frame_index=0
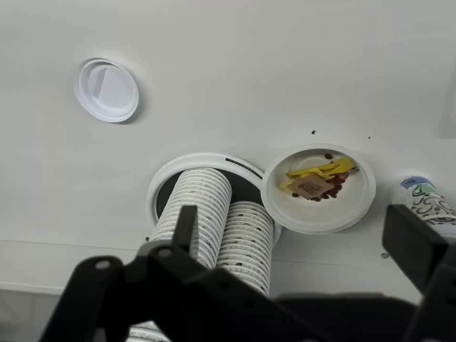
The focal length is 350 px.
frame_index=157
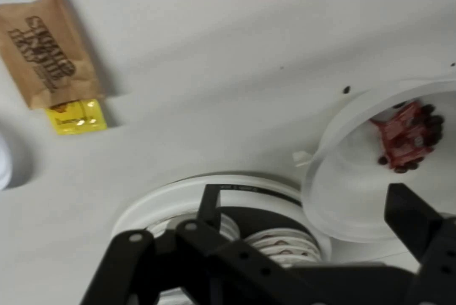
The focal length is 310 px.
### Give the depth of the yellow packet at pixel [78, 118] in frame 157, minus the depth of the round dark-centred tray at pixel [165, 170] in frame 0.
-32.7 centimeters.

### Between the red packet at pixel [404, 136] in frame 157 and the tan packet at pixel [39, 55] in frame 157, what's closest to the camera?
The tan packet.

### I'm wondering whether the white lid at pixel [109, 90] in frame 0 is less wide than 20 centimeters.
Yes.

